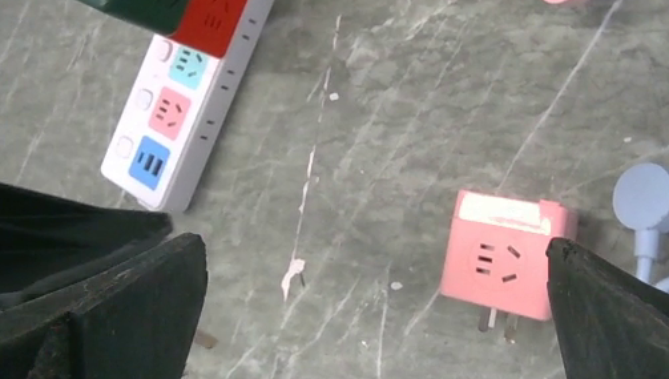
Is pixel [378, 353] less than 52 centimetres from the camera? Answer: Yes
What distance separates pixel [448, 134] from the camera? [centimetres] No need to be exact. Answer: About 38 centimetres
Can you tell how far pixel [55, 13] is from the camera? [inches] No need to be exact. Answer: About 23 inches
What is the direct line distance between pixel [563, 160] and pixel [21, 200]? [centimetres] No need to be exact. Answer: About 28 centimetres
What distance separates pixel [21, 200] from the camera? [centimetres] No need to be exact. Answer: About 23 centimetres
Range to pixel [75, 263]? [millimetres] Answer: About 220 millimetres
